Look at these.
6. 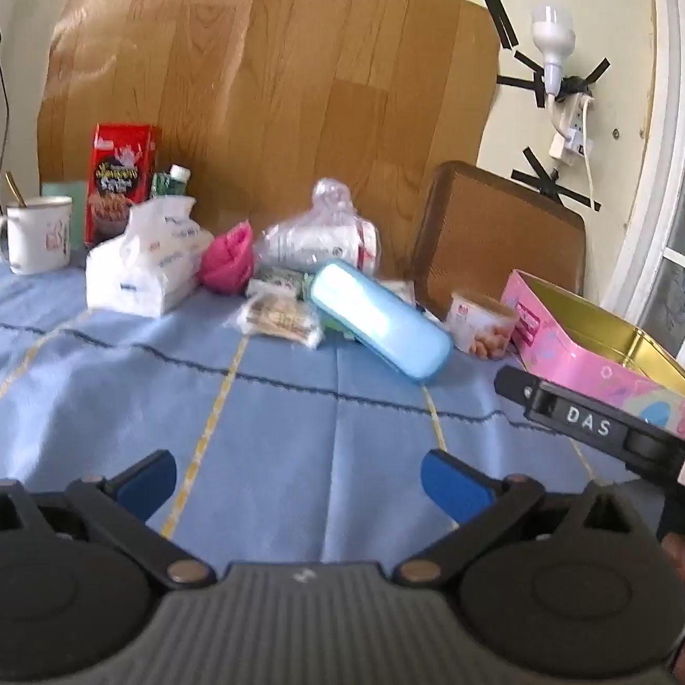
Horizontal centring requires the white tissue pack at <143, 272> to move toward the right.
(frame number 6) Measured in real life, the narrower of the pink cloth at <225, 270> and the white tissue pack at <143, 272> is the pink cloth.
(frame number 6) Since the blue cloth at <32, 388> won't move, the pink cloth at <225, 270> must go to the left in the image to meet it.
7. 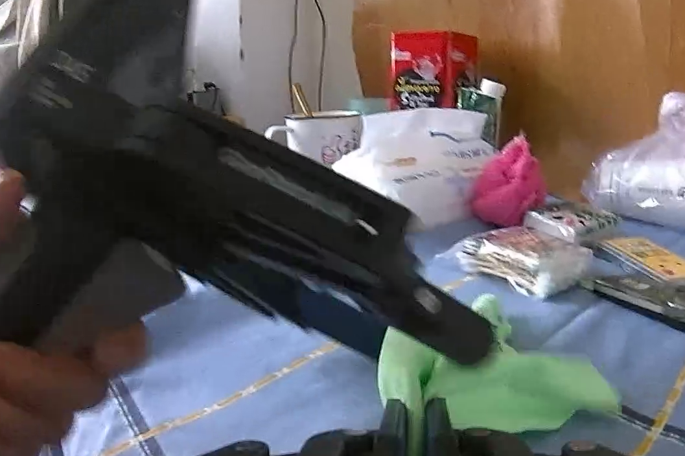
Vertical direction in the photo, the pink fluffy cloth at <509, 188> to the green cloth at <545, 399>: down.
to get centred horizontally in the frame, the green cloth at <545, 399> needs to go left.
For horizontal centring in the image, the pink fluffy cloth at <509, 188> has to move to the left.
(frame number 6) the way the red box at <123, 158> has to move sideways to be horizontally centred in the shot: right.
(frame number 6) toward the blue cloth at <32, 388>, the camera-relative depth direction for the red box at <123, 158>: closer
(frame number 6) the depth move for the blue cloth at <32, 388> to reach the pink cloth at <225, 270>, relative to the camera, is farther
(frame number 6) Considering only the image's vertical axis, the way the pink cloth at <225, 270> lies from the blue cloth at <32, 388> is up.
